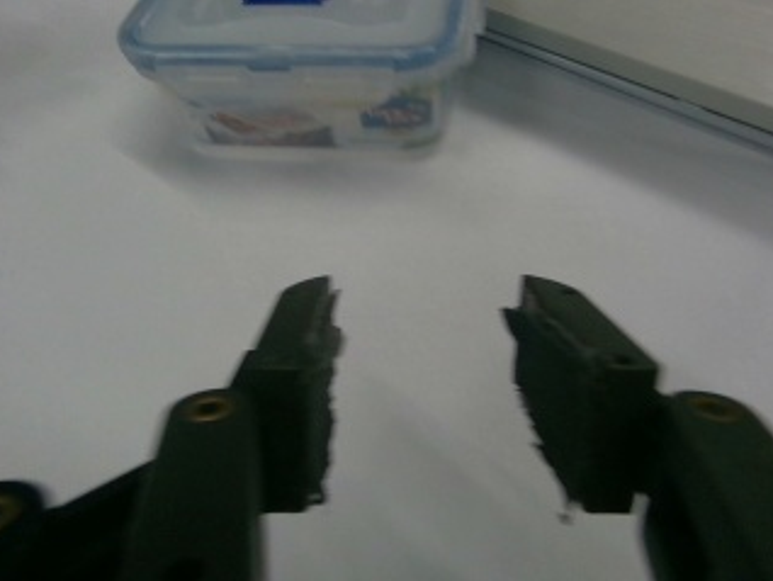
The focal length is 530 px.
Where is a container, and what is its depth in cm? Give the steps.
Pixel: (300, 74)
Edges: (142, 74), (453, 74)
Span in the image = 453 - 142 = 311 px
Physical span ~ 10.8 cm
Depth = focal length * physical span / span in the image = 530 * 10.8 / 311 = 18.4 cm
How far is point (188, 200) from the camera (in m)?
0.210
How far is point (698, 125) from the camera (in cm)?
20.6
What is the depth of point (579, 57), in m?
0.221
